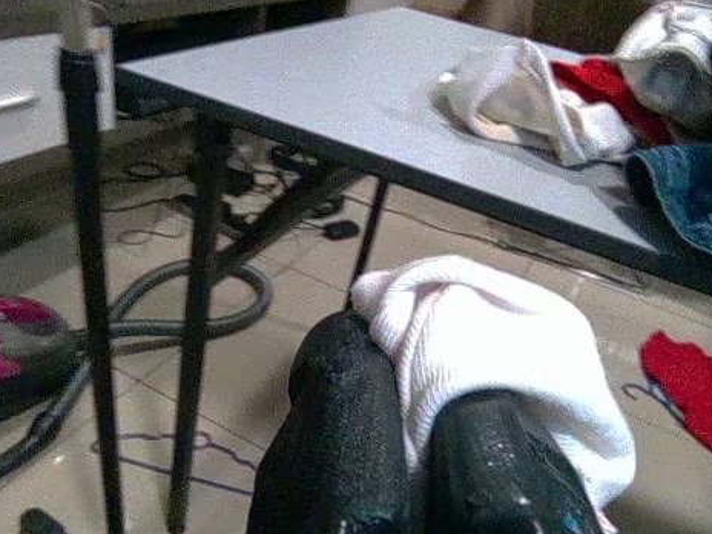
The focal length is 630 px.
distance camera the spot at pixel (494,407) 69 millimeters
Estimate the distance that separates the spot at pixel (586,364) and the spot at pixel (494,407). 20 millimeters
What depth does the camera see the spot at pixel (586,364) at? 82 millimeters
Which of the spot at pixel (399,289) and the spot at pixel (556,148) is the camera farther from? The spot at pixel (556,148)
